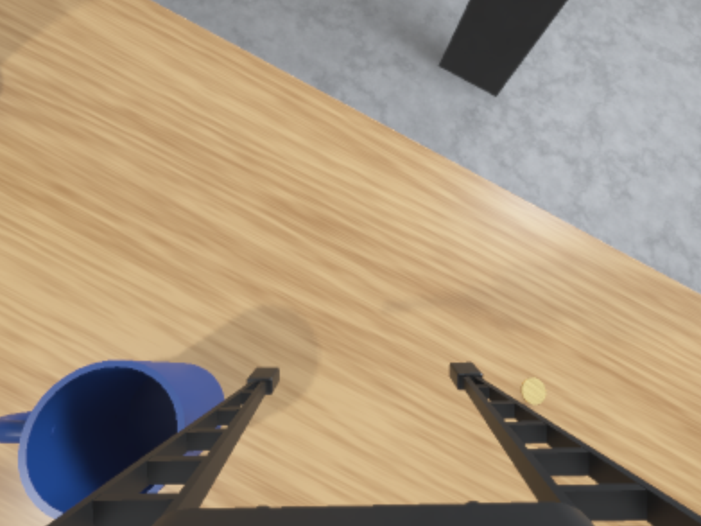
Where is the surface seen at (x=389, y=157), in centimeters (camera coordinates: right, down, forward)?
(3.7, -9.7, 34.8)

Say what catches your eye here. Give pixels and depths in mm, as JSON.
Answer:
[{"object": "mug", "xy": [103, 426], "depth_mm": 230}, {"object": "coin", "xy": [533, 390], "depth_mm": 307}]

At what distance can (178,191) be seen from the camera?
313 millimetres

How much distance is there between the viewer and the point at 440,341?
0.310 m

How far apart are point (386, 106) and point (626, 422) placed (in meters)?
1.286

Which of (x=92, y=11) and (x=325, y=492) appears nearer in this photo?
(x=325, y=492)

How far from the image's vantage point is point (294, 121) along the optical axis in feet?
1.130

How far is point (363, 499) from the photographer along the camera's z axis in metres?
0.272

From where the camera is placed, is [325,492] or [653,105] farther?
[653,105]

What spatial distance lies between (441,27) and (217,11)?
865 millimetres

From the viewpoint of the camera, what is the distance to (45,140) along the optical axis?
0.309m

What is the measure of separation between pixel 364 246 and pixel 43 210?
0.248 m

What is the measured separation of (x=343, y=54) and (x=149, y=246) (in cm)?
136.6

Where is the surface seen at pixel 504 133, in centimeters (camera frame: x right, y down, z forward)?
(58.5, -48.9, 142.8)

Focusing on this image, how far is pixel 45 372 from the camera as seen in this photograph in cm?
26.7

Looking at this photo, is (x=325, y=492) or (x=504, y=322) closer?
(x=325, y=492)

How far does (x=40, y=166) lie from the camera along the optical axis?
0.303 metres

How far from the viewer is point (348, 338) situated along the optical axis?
0.986 ft
